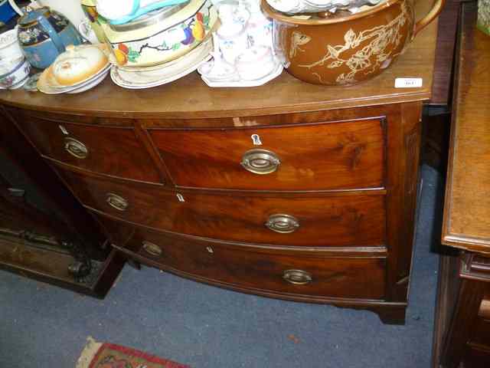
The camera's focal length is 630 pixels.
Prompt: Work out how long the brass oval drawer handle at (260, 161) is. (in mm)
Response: Approximately 94 millimeters.

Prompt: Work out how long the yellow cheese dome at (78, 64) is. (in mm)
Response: Approximately 140 millimeters.

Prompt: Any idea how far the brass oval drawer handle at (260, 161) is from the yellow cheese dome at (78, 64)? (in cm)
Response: Roughly 53 centimeters in a straight line.

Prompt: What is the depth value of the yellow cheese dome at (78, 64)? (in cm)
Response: Somewhere near 161 centimeters.

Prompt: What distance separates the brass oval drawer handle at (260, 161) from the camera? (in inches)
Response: Roughly 61 inches from the viewpoint.

